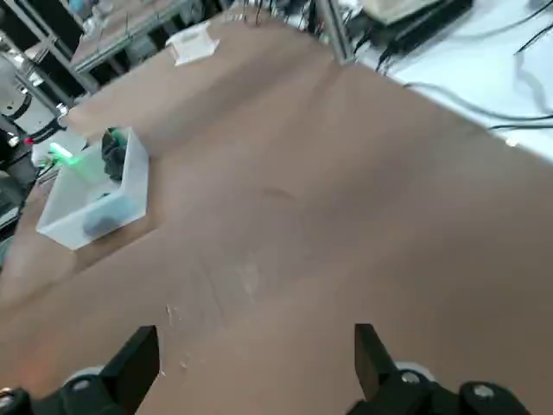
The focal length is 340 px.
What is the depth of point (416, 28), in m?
0.792
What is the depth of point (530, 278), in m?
0.403
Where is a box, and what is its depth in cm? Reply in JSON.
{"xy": [87, 207], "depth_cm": 78.2}
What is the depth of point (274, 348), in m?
0.483
